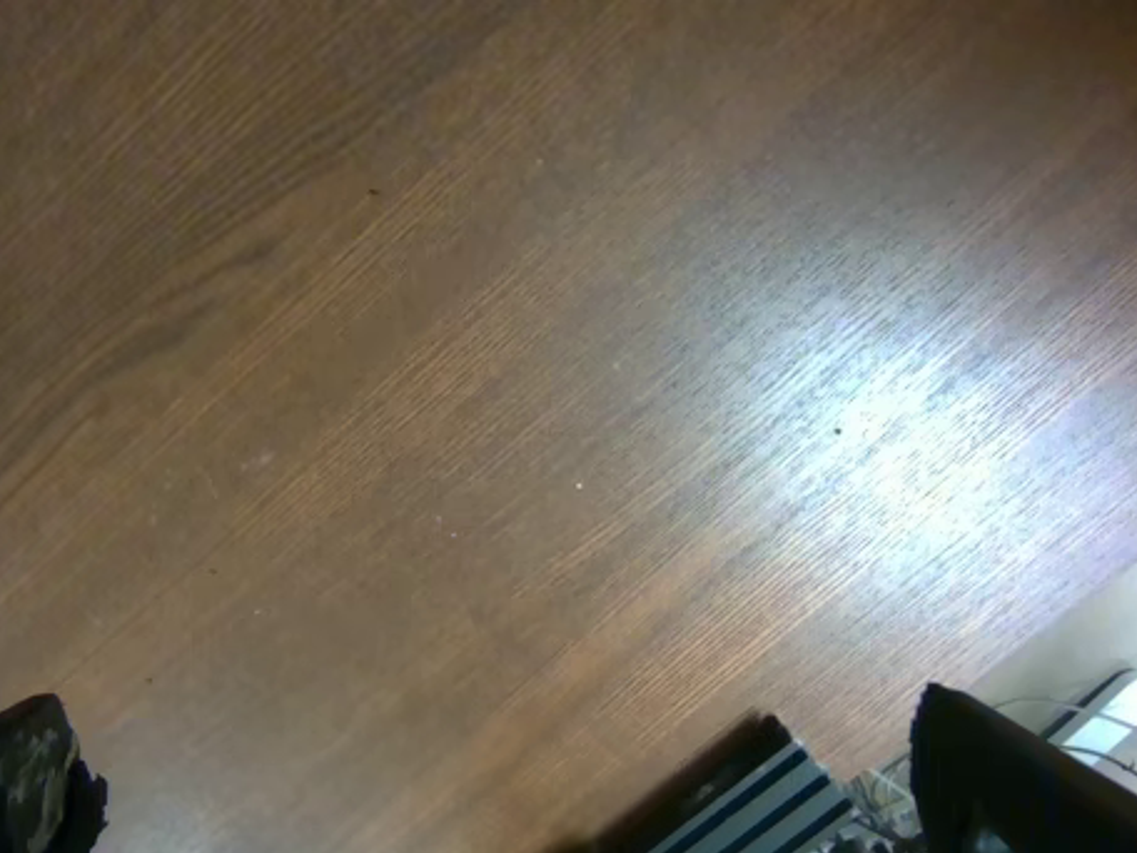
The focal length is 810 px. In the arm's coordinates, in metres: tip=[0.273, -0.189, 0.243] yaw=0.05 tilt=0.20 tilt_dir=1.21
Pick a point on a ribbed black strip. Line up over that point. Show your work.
Ribbed black strip: pixel (689, 839)
Spot straight below the gripper: (418, 382)
Error right in the picture ≈ 0.129 m
Error up in the picture ≈ -0.226 m
Picture right, in the arm's axes = (cos(yaw), sin(yaw)) = (cos(0.05), sin(0.05)) = (0.999, 0.050)
Picture up, in the arm's axes = (-sin(yaw), cos(yaw)) = (-0.050, 0.999)
Move = error right × picture right + error up × picture up = 0.129 × (0.999, 0.050) + (-0.226) × (-0.050, 0.999) = (0.140, -0.219) m
Goal = tip + move = (0.273, -0.189) + (0.140, -0.219) = (0.413, -0.408) m
Distance to move = √(0.140² + (-0.219)²) = 0.260 m
Lined up already (within 0.02 m)? 0.260 ≥ 0.02, so no
